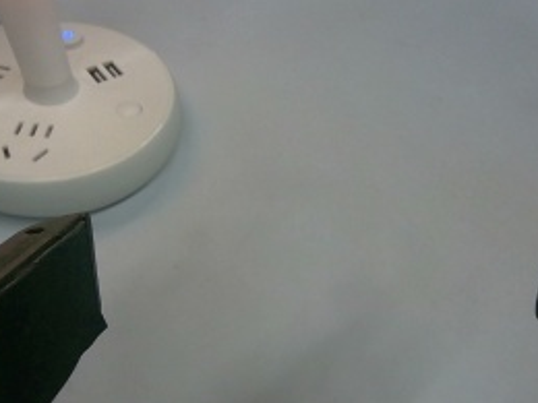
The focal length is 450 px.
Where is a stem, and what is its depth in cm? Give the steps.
Pixel: (34, 36)
Endpoints: (9, 38), (57, 19)
Apparent size = sqrt((57 - 9)^2 + (38 - 19)^2) = 52 px
Actual size ≈ 2.1 cm
Depth = focal length * actual size / apparent size = 450 * 2.1 / 52 = 18.2 cm
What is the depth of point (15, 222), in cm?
20.3
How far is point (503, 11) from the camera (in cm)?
39.5
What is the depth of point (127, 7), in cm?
31.3
